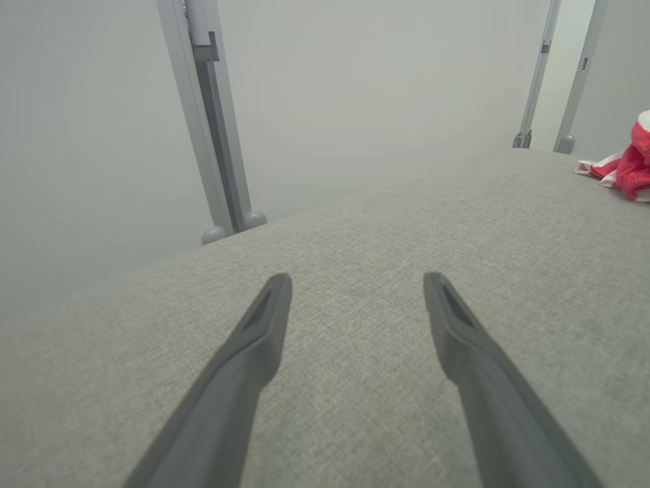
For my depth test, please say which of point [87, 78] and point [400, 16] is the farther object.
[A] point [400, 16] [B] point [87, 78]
A
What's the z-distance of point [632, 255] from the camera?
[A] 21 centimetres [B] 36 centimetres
A
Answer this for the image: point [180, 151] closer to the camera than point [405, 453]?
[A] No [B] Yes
A
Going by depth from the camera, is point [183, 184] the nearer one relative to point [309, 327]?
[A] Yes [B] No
B
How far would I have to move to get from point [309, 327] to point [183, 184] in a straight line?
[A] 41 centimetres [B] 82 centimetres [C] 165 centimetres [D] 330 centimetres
A
